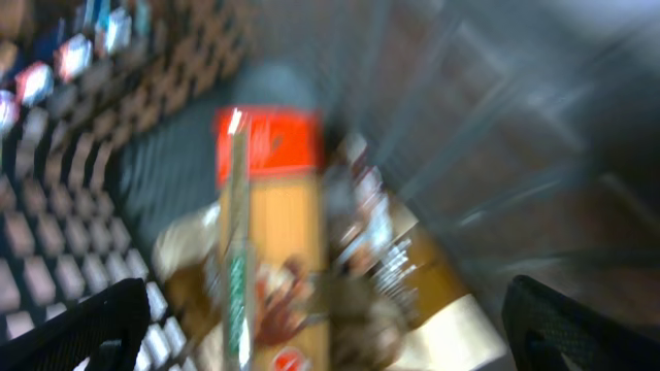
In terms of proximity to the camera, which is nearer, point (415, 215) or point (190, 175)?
point (415, 215)

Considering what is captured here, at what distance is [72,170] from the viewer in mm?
303

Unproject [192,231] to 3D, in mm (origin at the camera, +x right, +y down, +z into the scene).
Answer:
(-137, 48, 341)

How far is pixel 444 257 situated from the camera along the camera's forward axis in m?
0.300

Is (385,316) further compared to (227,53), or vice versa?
(227,53)

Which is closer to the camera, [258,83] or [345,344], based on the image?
[345,344]

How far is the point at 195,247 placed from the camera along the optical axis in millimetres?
336

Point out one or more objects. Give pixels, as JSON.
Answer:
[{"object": "orange packet", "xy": [267, 237]}]

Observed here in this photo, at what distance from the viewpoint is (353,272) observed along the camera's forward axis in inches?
11.99

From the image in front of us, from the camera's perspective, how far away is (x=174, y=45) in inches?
11.31

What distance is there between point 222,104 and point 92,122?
0.121 meters

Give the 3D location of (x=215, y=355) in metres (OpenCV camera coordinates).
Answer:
(-0.101, 0.155, 0.300)

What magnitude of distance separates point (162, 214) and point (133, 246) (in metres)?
0.041

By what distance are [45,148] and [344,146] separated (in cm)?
26.0

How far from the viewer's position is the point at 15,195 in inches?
9.54

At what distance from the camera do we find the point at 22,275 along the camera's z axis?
8.41 inches

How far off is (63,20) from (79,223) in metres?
0.250

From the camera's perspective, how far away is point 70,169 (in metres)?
0.300
